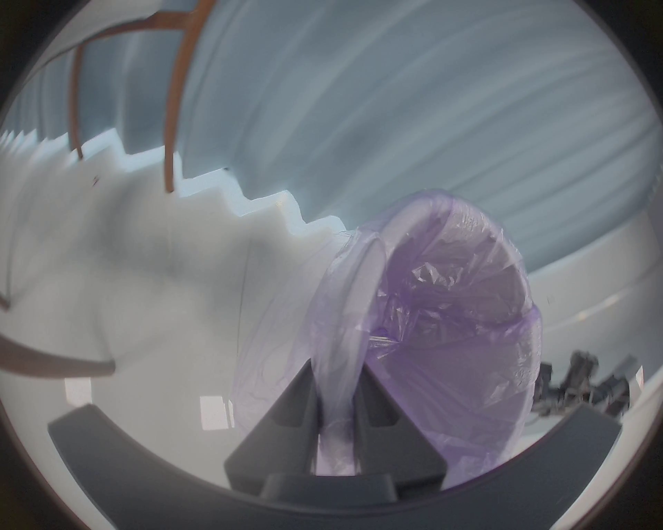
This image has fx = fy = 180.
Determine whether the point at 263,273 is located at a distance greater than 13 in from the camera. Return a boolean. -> True
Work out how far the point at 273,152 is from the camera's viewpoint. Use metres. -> I'd say 0.336 m.
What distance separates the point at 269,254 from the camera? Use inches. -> The point at 269,254 sits about 18.9 in away.
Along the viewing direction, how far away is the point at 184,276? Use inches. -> 12.7 in, roughly.
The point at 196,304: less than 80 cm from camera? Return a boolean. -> True
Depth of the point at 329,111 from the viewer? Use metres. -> I'd estimate 0.302 m.
